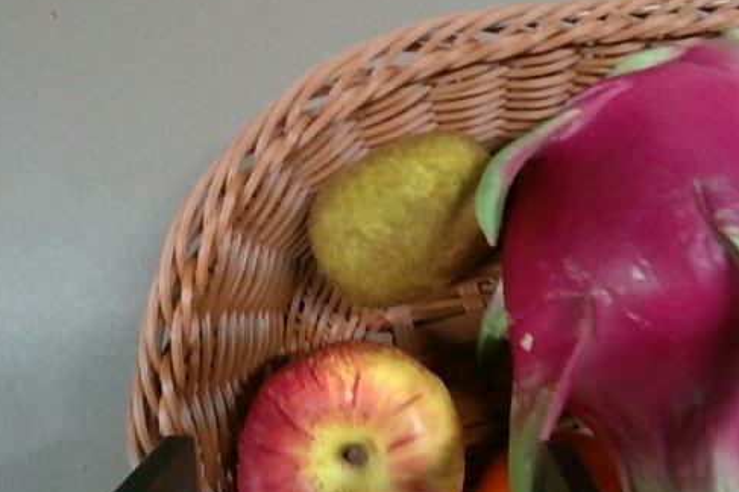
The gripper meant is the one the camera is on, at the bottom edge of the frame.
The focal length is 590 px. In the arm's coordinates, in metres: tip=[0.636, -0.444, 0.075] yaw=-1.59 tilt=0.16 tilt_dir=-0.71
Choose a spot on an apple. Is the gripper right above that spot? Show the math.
Apple: pixel (349, 469)
Spot straight below the gripper: (369, 472)
Error right in the image ≈ -0.006 m
Error up in the image ≈ 0.000 m
Image right, in the arm's axes = (cos(yaw), sin(yaw)) = (cos(-1.59), sin(-1.59)) = (-0.019, -1.000)
Image up, in the arm's axes = (-sin(yaw), cos(yaw)) = (1.000, -0.019)
Move = error right * image right + error up * image up = -0.006 * (-0.019, -1.000) + 0.000 * (1.000, -0.019) = (0.000, 0.006) m
Goal = tip + move = (0.636, -0.444) + (0.000, 0.006) = (0.636, -0.438) m
Distance to move = sqrt(0.000^2 + 0.006^2) = 0.006 m
Lined up (within 0.02 m)? 0.006 < 0.02, so yes
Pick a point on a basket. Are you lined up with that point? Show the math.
Basket: pixel (242, 299)
Spot straight below the gripper: (369, 472)
Error right in the image ≈ -0.040 m
Error up in the image ≈ 0.049 m
Image right, in the arm's axes = (cos(yaw), sin(yaw)) = (cos(-1.59), sin(-1.59)) = (-0.019, -1.000)
Image up, in the arm's axes = (-sin(yaw), cos(yaw)) = (1.000, -0.019)
Move = error right * image right + error up * image up = -0.040 * (-0.019, -1.000) + 0.049 * (1.000, -0.019) = (0.050, 0.039) m
Goal = tip + move = (0.636, -0.444) + (0.050, 0.039) = (0.686, -0.405) m
Distance to move = sqrt(0.050^2 + 0.039^2) = 0.063 m
Lined up (within 0.02 m)? 0.063 >= 0.02, so no
